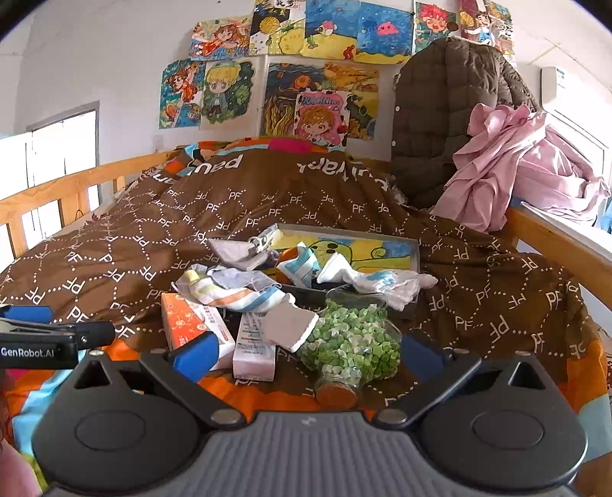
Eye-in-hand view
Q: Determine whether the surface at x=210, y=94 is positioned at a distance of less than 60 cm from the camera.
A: No
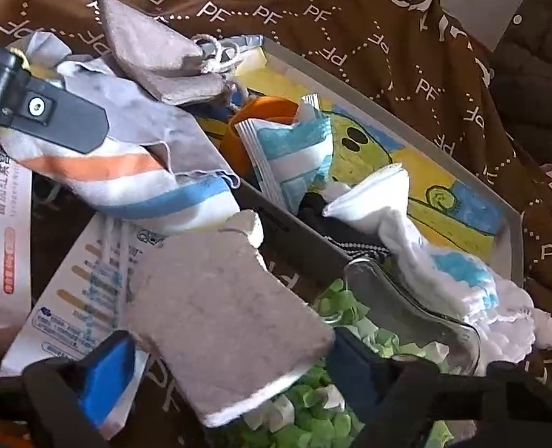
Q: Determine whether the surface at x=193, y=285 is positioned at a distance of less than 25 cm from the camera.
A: Yes
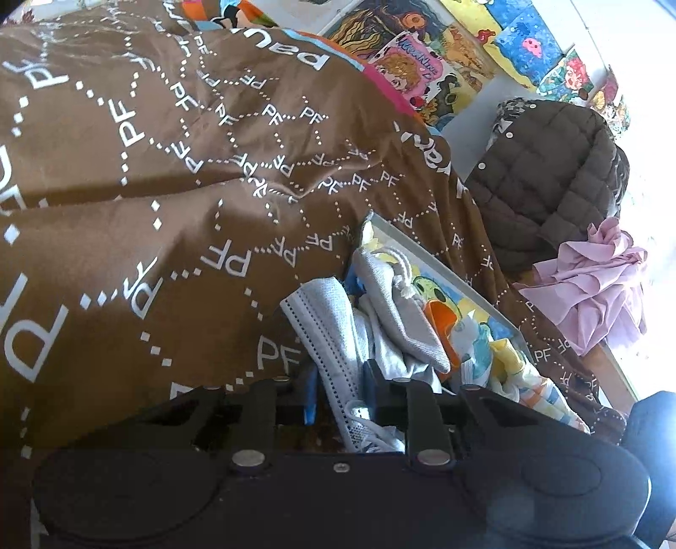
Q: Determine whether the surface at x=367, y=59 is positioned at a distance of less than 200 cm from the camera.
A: Yes
